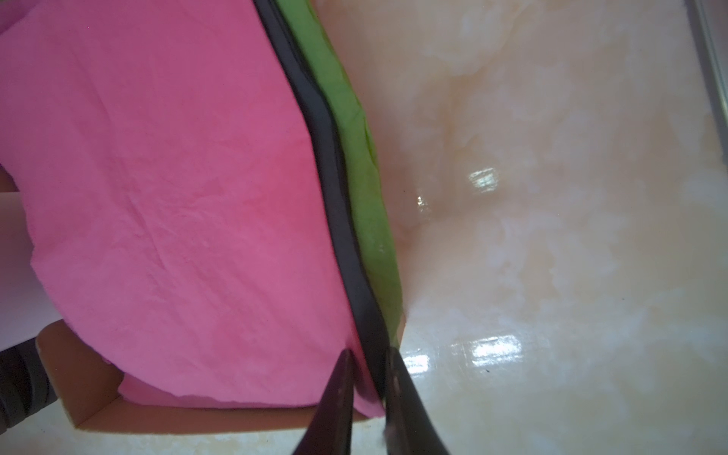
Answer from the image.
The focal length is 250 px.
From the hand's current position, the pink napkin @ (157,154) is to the left.
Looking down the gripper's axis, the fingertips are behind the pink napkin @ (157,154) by 4.9 centimeters.
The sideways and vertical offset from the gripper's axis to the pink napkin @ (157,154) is 9.3 centimeters left and 6.2 centimeters up.
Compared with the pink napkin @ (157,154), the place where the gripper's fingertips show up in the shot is lower.
